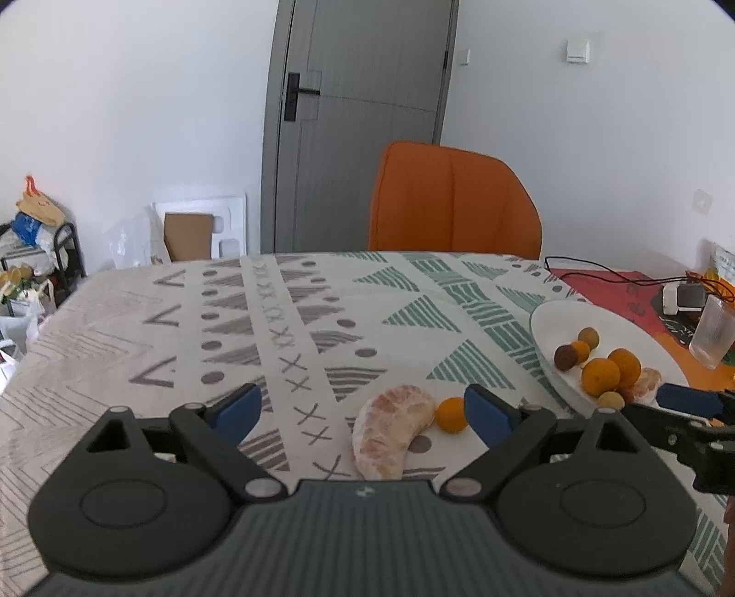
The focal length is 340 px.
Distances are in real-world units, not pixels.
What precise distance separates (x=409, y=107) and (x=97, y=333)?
65.72 inches

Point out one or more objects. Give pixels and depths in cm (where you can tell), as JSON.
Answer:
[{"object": "white plate", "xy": [551, 322], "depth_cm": 32.4}, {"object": "small orange", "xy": [451, 414], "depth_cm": 21.9}, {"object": "glass", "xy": [712, 333]}, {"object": "peeled pomelo wedge", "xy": [391, 430], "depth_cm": 20.6}, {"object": "orange chair", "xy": [453, 207], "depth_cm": 78.4}]

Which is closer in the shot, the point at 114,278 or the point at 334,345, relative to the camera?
the point at 334,345

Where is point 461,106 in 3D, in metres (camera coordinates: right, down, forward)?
(0.470, -0.965, 1.392)

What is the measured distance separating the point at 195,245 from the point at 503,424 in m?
1.627

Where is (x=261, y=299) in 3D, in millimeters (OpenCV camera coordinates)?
(-107, -8, 346)

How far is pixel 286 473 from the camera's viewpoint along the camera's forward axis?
0.183 meters

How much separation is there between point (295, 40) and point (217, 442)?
5.411 feet

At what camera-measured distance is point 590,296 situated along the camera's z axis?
1.594 ft

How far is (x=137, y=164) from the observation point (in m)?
1.215

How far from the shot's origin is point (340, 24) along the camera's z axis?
1163 mm

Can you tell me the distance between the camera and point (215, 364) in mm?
252

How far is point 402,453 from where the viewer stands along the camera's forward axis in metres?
0.194

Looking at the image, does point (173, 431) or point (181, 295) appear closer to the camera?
point (173, 431)

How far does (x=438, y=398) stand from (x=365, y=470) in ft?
0.296

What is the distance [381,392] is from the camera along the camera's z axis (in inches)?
9.06

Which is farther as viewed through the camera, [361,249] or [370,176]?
[361,249]

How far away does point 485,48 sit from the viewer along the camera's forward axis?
1139 millimetres
